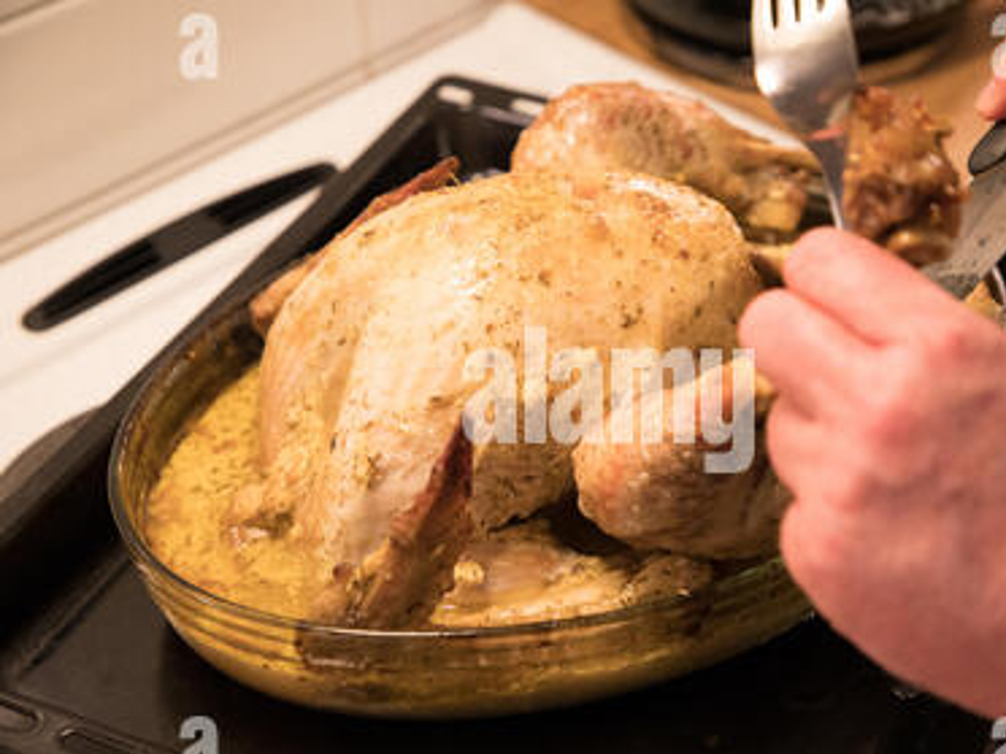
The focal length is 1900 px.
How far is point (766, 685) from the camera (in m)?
0.888
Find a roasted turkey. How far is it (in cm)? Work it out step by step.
Position in the image: (471, 317)
Edge pixels: (239, 533), (796, 149)
Size in pixels = sqrt((796 - 239)**2 + (533 - 149)**2) = 677 px
Physical size ~ 30.7 cm
Depth = focal length * physical size / size in pixels = 1900 * 30.7 / 677 = 86.2 cm
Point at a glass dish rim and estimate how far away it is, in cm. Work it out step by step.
Position in the image: (361, 633)
Edge pixels: (106, 487), (788, 574)
Size in pixels = sqrt((788 - 106)**2 + (574 - 487)**2) = 688 px
Physical size ~ 30.3 cm
Depth = focal length * physical size / size in pixels = 1900 * 30.3 / 688 = 83.7 cm
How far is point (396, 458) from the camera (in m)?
0.840
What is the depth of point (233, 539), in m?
0.905
